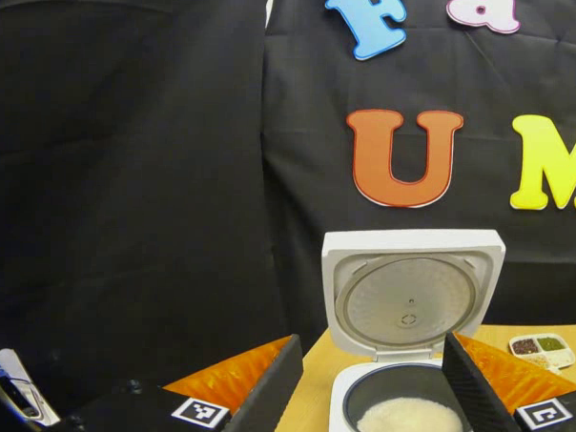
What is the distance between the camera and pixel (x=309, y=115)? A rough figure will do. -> 32 inches
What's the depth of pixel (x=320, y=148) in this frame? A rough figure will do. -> 32 inches
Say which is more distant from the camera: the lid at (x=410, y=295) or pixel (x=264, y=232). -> pixel (x=264, y=232)
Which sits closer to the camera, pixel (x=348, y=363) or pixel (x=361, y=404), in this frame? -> pixel (x=361, y=404)
